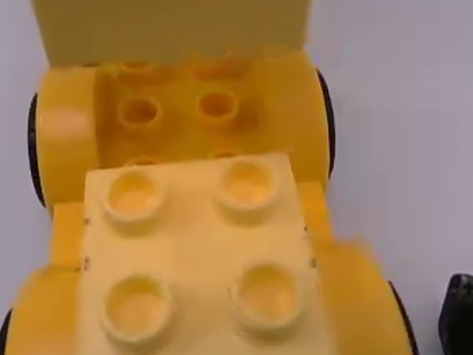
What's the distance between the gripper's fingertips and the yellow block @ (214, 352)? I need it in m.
0.030 m, roughly.

